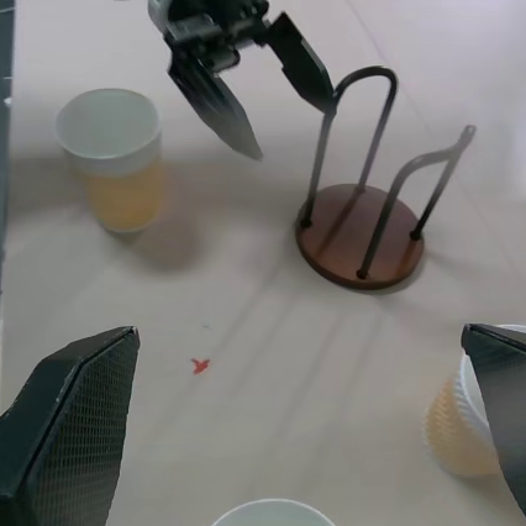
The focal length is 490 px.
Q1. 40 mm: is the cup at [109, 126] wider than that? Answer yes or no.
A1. Yes.

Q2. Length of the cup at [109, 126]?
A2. The true length of the cup at [109, 126], not its pixel size, is 102 mm.

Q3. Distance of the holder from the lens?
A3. The distance between the lens and the holder is 393 mm.

